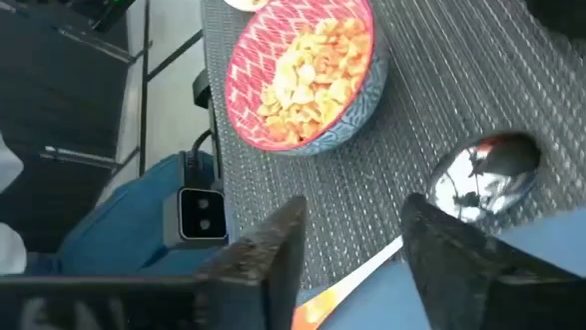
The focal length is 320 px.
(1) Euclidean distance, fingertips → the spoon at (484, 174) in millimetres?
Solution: 97 mm.
